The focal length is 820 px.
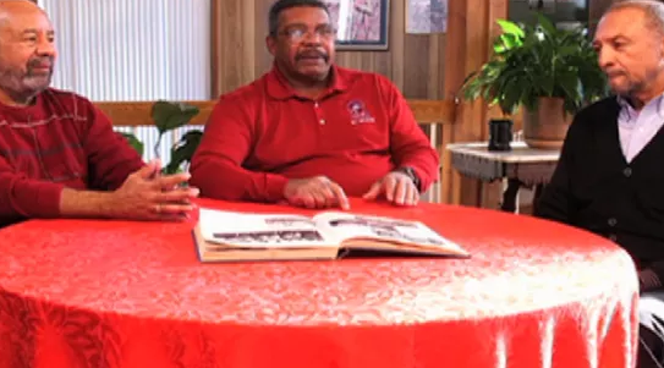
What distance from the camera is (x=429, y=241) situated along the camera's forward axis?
1.45 meters

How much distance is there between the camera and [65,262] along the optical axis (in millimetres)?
1370

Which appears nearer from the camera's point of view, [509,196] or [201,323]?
[201,323]

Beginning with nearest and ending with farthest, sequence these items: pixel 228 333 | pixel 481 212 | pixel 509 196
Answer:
pixel 228 333
pixel 481 212
pixel 509 196

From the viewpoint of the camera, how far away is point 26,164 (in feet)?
6.97

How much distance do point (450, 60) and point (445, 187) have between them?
25.5 inches

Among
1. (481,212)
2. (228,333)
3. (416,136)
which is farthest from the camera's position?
(416,136)

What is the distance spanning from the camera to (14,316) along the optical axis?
1.19 m

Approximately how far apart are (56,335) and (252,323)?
0.29m

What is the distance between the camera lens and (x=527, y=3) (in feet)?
25.9

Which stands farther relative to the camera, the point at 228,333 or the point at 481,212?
the point at 481,212

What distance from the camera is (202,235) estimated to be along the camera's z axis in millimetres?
1424

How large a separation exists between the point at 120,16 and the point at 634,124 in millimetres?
5899

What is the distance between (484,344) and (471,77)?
9.20ft

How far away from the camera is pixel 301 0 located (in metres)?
2.48

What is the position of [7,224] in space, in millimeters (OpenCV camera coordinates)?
(-799, 99, 2015)

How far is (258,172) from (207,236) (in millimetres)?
915

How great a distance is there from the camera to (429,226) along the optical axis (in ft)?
5.71

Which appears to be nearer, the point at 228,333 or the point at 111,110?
the point at 228,333

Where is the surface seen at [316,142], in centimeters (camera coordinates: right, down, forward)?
(-5, -12, 241)

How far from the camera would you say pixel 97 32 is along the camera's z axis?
23.3 feet

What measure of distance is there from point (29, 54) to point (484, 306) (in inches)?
59.1

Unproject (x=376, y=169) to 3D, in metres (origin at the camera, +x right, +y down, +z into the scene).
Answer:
(0.13, -0.04, 2.43)
